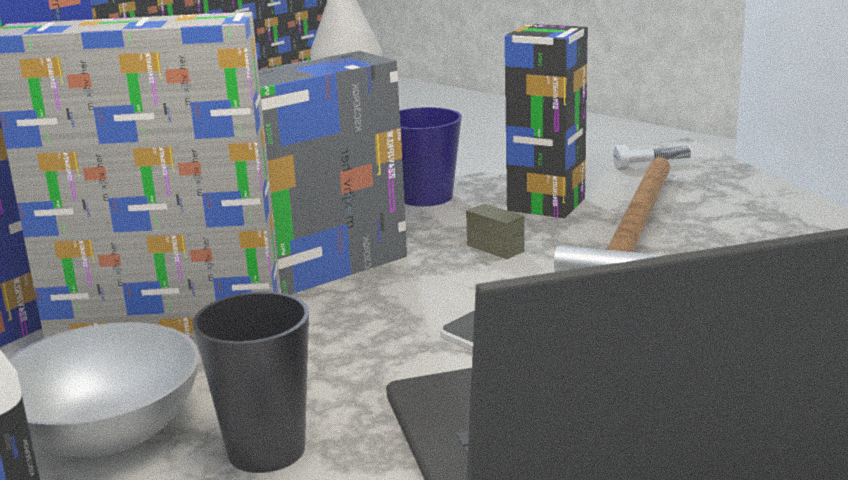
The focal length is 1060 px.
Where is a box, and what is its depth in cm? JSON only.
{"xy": [334, 166], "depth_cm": 100.3}
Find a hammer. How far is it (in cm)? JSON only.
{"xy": [626, 229], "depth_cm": 106.5}
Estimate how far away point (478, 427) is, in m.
0.570
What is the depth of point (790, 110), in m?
1.354
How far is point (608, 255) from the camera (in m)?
1.008
